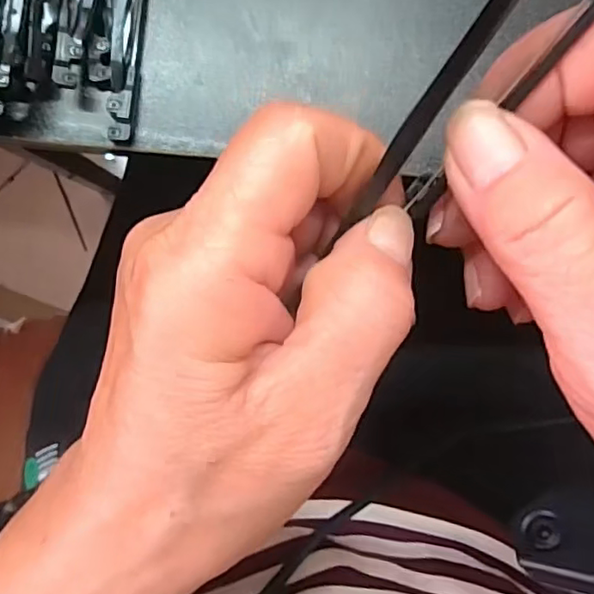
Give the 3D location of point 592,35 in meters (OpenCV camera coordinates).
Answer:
(0.057, -0.052, 0.122)

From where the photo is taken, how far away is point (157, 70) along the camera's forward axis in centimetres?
21.1

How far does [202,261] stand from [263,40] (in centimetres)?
12.7

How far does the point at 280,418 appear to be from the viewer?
0.12 m

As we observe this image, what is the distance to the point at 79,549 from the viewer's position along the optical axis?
143 mm

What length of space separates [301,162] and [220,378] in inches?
1.90

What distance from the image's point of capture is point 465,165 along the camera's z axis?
13.3 centimetres

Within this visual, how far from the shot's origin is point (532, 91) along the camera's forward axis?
132mm

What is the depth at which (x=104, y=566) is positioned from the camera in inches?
5.54

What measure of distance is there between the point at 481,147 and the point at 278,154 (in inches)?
1.69

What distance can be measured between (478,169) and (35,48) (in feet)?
0.52

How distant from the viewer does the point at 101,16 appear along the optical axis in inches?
8.01

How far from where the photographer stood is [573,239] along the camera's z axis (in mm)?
119

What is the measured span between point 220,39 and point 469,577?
0.24m

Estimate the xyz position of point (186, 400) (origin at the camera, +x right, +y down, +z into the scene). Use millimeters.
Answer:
(-23, 20, 123)

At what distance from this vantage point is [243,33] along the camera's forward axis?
0.696 feet

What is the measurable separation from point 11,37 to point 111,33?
0.03m

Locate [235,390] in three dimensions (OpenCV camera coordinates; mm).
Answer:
(-14, 19, 126)
